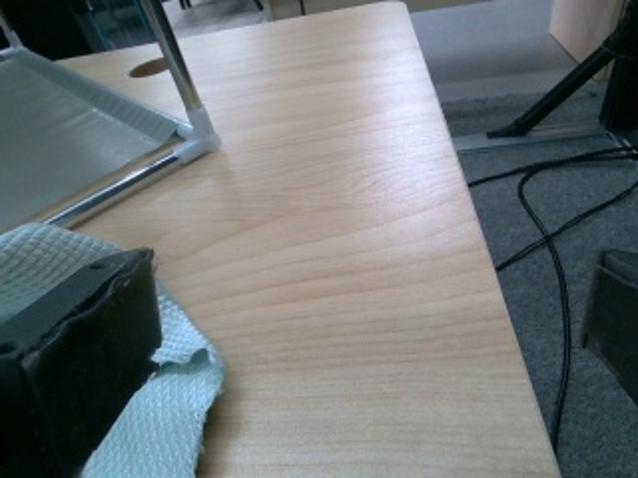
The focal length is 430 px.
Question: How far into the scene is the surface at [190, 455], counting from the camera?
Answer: The distance from the camera to the surface at [190, 455] is 11.1 centimeters.

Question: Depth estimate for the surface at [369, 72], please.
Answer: Seen from the camera, the surface at [369, 72] lies at a depth of 31.8 centimeters.

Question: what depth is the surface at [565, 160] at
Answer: The depth of the surface at [565, 160] is 123.1 centimeters.

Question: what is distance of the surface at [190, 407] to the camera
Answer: The distance between the lens and the surface at [190, 407] is 12.6 centimeters.

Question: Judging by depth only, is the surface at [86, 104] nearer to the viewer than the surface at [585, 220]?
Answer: yep

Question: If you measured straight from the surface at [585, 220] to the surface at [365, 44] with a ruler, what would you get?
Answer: The distance from the surface at [585, 220] to the surface at [365, 44] is 94.3 centimeters.

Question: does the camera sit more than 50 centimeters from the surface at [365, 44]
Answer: nope

